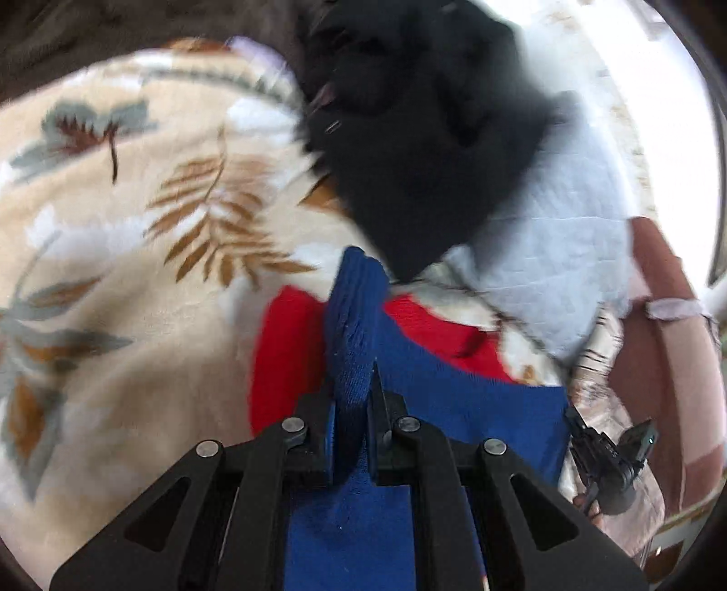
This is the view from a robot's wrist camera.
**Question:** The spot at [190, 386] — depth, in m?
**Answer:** I'd say 0.125 m.

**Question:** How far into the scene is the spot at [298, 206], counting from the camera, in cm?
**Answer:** Looks like 24.4 cm.

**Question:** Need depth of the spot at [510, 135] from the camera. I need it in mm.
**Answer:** Around 237 mm.

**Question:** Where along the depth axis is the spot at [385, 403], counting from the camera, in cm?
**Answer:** 9.1 cm, roughly.

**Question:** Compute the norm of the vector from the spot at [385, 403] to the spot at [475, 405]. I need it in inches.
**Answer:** Somewhere around 5.8 in.

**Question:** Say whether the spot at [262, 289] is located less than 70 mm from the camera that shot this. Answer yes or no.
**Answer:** No.

